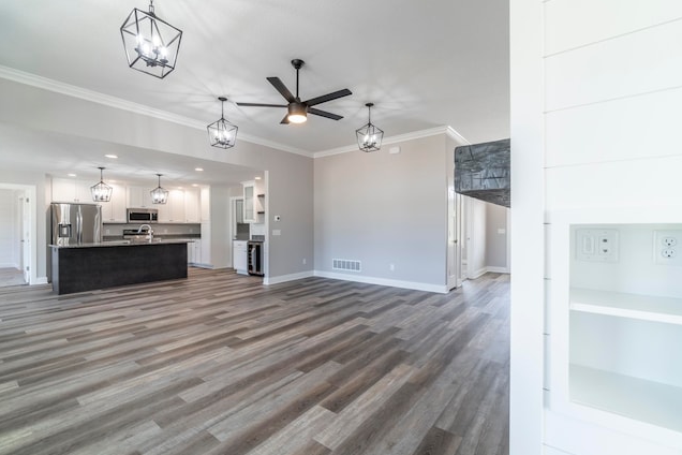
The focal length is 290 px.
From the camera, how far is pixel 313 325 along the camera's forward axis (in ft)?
12.0

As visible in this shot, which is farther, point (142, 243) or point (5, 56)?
point (142, 243)

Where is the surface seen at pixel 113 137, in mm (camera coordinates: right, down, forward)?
(-3244, -1273, 4120)

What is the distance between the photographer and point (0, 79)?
3324mm

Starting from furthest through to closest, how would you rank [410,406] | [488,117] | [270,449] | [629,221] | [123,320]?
[488,117] > [123,320] > [410,406] > [270,449] > [629,221]

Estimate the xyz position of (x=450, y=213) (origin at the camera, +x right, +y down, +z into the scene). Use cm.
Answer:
(217, -28, 572)

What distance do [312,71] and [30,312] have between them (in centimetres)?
527

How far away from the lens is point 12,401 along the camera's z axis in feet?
6.93

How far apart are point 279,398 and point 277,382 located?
0.73 ft

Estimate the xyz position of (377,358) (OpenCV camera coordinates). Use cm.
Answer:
(36, 127, 278)

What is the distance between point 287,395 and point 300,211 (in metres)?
5.10

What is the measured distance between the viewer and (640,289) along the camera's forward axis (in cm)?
89

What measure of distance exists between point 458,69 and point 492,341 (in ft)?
10.2

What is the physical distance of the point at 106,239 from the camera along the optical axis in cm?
860

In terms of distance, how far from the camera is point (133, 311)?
4.26 metres

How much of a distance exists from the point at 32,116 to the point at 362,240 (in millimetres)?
5396

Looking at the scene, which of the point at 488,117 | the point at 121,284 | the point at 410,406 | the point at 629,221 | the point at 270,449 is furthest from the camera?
the point at 121,284

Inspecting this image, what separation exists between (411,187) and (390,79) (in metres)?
2.48

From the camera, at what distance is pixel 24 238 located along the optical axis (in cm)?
718

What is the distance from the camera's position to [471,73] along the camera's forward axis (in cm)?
343

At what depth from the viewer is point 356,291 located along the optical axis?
5.56 metres

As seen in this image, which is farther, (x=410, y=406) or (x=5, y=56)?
(x=5, y=56)

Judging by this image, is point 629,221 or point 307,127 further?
point 307,127
